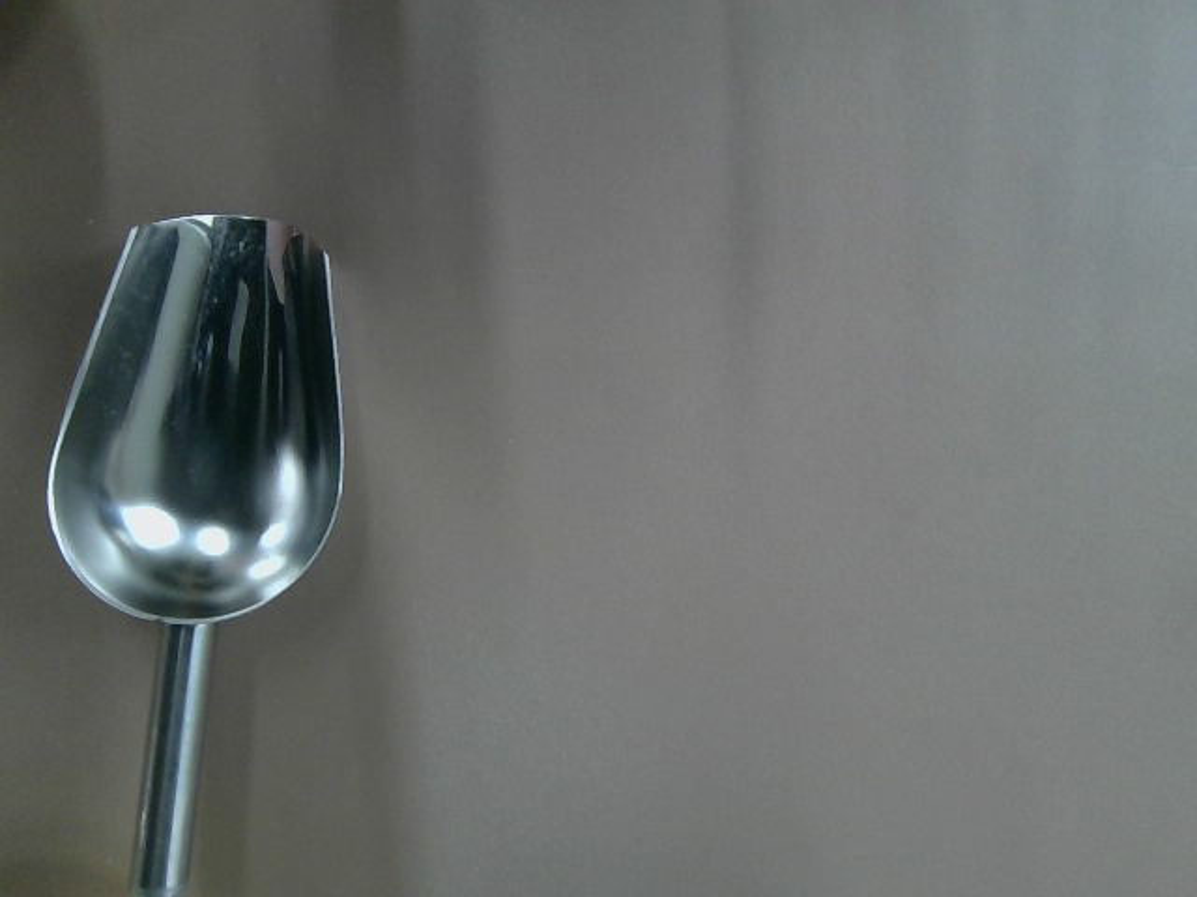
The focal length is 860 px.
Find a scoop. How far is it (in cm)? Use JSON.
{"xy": [197, 430], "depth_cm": 29.4}
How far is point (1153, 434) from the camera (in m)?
0.353
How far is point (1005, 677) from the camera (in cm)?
35.9
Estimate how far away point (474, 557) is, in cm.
34.0
